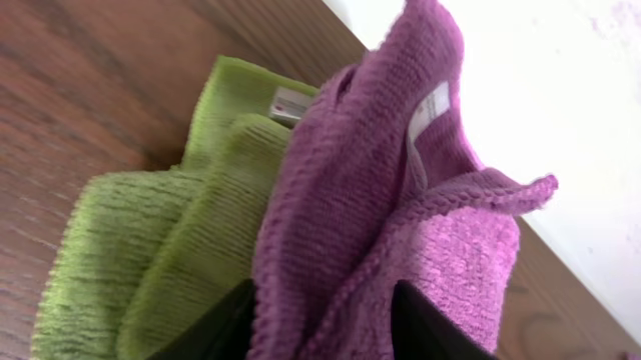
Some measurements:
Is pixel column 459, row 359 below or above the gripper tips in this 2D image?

below

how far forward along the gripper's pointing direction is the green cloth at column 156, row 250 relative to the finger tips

0.015 meters

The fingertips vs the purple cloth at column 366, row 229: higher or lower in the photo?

lower

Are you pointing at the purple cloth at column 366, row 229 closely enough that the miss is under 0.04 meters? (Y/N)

Y

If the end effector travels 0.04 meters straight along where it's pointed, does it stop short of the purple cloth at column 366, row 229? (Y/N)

N

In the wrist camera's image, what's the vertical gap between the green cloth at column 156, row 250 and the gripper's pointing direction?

up 0.005 meters

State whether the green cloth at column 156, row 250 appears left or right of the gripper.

left

